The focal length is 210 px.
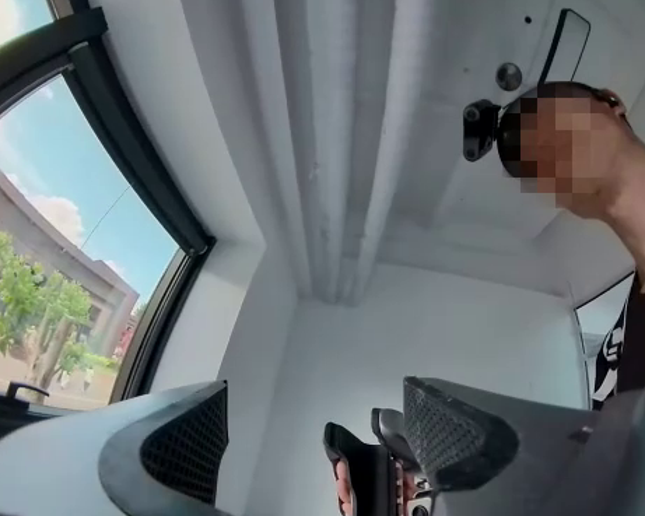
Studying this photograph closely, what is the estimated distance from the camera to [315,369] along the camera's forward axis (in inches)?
54.72

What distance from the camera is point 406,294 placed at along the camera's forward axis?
1.71m

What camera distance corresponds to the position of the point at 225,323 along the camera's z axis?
63.9 cm

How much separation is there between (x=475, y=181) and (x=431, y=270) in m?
0.99

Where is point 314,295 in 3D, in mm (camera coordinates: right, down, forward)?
(-66, 297, 1644)

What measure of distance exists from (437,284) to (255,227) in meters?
1.65

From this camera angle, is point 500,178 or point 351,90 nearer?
point 351,90

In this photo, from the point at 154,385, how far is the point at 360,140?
6.711 feet

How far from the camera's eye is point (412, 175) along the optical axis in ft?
6.25

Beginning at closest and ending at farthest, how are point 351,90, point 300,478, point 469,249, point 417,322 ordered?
point 351,90 → point 300,478 → point 417,322 → point 469,249

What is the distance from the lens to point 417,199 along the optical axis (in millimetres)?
2113

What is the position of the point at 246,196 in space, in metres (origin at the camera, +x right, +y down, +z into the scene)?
(-0.227, -0.189, 0.617)

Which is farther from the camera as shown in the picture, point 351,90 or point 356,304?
point 356,304

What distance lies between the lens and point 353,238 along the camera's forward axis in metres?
2.17

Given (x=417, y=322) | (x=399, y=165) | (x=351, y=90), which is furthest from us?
(x=417, y=322)

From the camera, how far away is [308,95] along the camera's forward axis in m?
0.56

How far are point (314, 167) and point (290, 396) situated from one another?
1410 mm

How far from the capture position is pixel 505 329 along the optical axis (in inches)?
57.98

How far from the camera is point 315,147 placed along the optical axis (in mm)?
661

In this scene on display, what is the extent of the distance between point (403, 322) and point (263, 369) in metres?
1.12

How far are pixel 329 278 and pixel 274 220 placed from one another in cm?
59.2

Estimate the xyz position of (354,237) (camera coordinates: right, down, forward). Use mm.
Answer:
(331, -220, 2187)

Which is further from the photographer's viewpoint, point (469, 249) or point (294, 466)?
point (469, 249)
